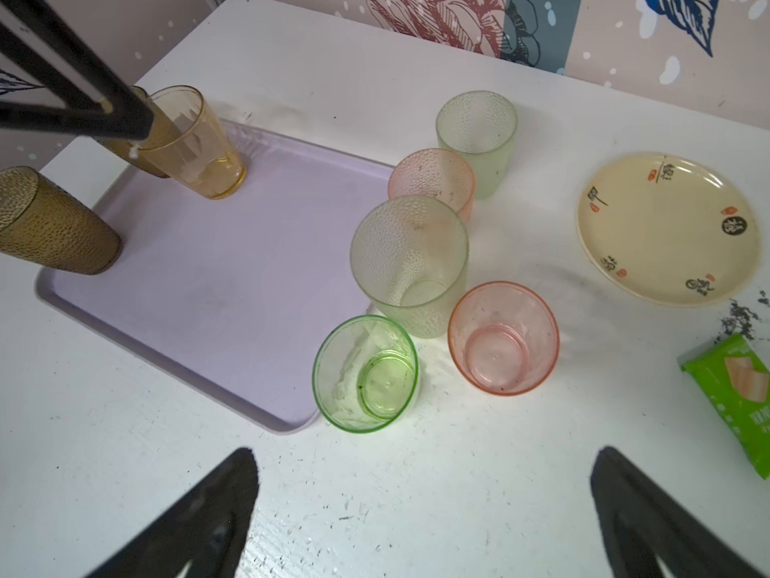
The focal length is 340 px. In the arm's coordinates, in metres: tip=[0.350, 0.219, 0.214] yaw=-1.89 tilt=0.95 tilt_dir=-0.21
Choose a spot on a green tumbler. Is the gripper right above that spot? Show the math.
Green tumbler: at (367, 374)
Spot straight below the gripper: (458, 458)
Offset right in the image ≈ -0.078 m
Offset up in the image ≈ 0.063 m
Image right, in the arm's axes = (cos(yaw), sin(yaw)) = (cos(-1.89), sin(-1.89)) = (-0.314, -0.949)
Image up, in the arm's axes = (-sin(yaw), cos(yaw)) = (0.949, -0.314)
Move = offset right × image right + offset up × image up = -0.078 × (-0.314, -0.949) + 0.063 × (0.949, -0.314) = (0.084, 0.054) m
Target = tip + move = (0.350, 0.219) + (0.084, 0.054) = (0.434, 0.273) m
Length of the move = √(0.084² + 0.054²) = 0.100 m
Lined up (within 0.02 m)? 0.100 ≥ 0.02, so no
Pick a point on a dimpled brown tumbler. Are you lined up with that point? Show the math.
Dimpled brown tumbler: at (41, 222)
Spot straight below the gripper: (458, 458)
Offset right in the image ≈ -0.371 m
Offset up in the image ≈ 0.182 m
Image right, in the arm's axes = (cos(yaw), sin(yaw)) = (cos(-1.89), sin(-1.89)) = (-0.314, -0.949)
Image up, in the arm's axes = (-sin(yaw), cos(yaw)) = (0.949, -0.314)
Move = offset right × image right + offset up × image up = -0.371 × (-0.314, -0.949) + 0.182 × (0.949, -0.314) = (0.289, 0.295) m
Target = tip + move = (0.350, 0.219) + (0.289, 0.295) = (0.639, 0.514) m
Length of the move = √(0.289² + 0.295²) = 0.413 m
Lined up (within 0.02 m)? 0.413 ≥ 0.02, so no
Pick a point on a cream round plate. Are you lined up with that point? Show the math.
Cream round plate: at (669, 228)
Spot straight below the gripper: (458, 458)
Offset right in the image ≈ 0.210 m
Offset up in the image ≈ 0.181 m
Image right, in the arm's axes = (cos(yaw), sin(yaw)) = (cos(-1.89), sin(-1.89)) = (-0.314, -0.949)
Image up, in the arm's axes = (-sin(yaw), cos(yaw)) = (0.949, -0.314)
Move = offset right × image right + offset up × image up = 0.210 × (-0.314, -0.949) + 0.181 × (0.949, -0.314) = (0.106, -0.256) m
Target = tip + move = (0.350, 0.219) + (0.106, -0.256) = (0.456, -0.037) m
Length of the move = √(0.106² + (-0.256)²) = 0.277 m
Lined up (within 0.02 m)? 0.277 ≥ 0.02, so no
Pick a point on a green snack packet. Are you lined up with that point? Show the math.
Green snack packet: at (754, 407)
Spot straight below the gripper: (458, 458)
Offset right in the image ≈ 0.215 m
Offset up in the image ≈ 0.029 m
Image right, in the arm's axes = (cos(yaw), sin(yaw)) = (cos(-1.89), sin(-1.89)) = (-0.314, -0.949)
Image up, in the arm's axes = (-sin(yaw), cos(yaw)) = (0.949, -0.314)
Move = offset right × image right + offset up × image up = 0.215 × (-0.314, -0.949) + 0.029 × (0.949, -0.314) = (-0.040, -0.213) m
Target = tip + move = (0.350, 0.219) + (-0.040, -0.213) = (0.310, 0.006) m
Length of the move = √((-0.040)² + (-0.213)²) = 0.217 m
Lined up (within 0.02 m)? 0.217 ≥ 0.02, so no
